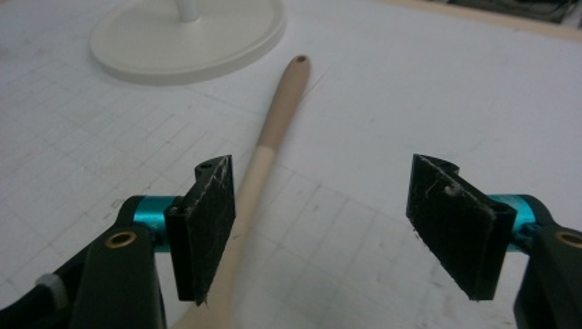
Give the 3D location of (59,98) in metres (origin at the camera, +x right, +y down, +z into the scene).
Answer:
(-0.207, -0.059, 0.265)

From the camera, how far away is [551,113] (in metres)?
0.223

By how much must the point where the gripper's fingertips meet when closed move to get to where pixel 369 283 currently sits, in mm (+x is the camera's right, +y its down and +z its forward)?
(32, 55, 41)

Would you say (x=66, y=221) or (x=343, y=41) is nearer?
(x=66, y=221)

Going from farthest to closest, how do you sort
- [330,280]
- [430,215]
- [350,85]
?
[350,85]
[330,280]
[430,215]

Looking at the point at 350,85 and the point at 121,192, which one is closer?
the point at 121,192

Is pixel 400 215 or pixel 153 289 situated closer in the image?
pixel 153 289

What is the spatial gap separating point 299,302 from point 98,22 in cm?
36.1

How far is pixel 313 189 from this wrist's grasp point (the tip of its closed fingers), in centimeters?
8.0

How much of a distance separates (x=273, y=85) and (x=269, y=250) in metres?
0.149

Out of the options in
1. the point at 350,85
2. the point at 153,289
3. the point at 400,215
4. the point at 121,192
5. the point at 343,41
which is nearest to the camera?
the point at 153,289

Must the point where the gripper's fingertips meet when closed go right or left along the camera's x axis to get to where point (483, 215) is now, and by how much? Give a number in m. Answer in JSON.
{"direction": "right", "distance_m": 0.036}

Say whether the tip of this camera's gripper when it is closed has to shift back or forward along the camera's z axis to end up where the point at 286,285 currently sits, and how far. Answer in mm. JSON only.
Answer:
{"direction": "forward", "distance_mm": 42}

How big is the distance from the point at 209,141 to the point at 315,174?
3.29 inches

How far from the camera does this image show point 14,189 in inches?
7.99

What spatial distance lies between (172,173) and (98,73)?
163mm

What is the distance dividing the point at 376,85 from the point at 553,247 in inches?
8.31

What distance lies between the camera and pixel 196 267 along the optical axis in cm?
7.2

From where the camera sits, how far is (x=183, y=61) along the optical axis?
10.68 inches

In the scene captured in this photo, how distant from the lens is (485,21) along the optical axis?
0.311m

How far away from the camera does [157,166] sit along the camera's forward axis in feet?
0.687

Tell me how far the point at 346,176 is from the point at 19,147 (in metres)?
0.249

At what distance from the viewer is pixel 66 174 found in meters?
0.209

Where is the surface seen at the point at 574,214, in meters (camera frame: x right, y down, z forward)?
(0.164, 0.029, 0.172)

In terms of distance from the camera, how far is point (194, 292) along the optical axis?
7.1 cm

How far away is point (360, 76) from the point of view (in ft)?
0.861

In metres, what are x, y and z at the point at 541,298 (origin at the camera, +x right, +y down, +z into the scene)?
(0.053, 0.028, 0.063)
